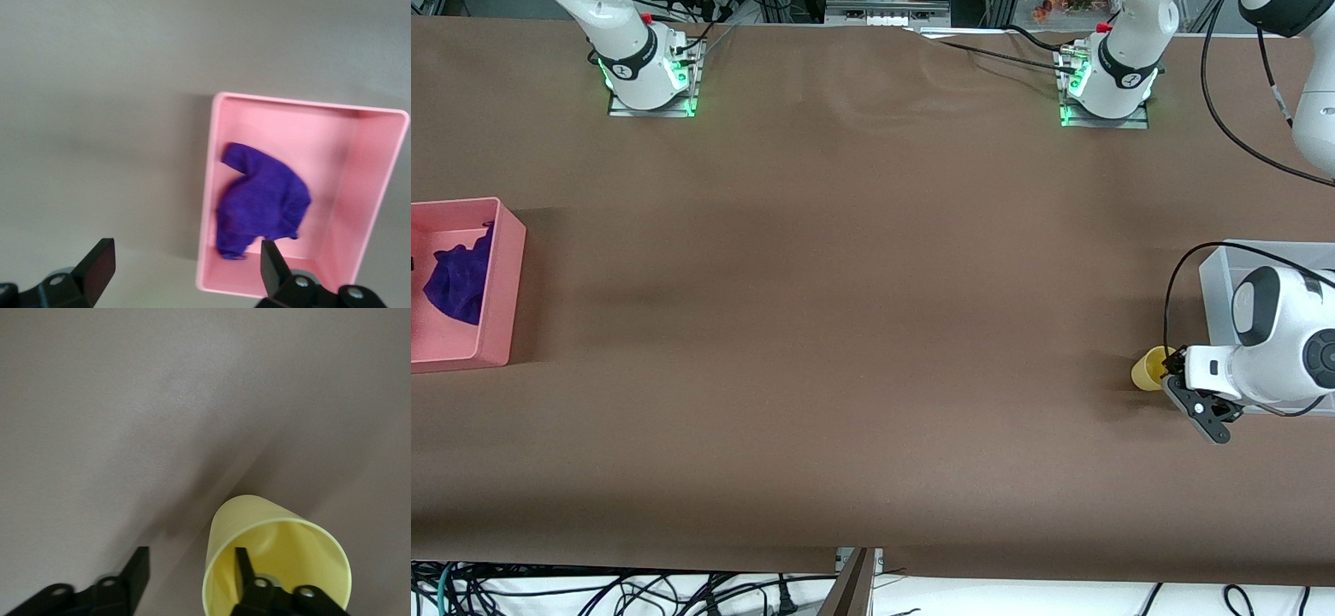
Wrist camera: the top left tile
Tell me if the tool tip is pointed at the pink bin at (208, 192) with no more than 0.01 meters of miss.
no

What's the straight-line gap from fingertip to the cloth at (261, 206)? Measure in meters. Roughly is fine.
0.28 meters

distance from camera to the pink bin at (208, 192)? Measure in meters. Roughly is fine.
0.36 meters

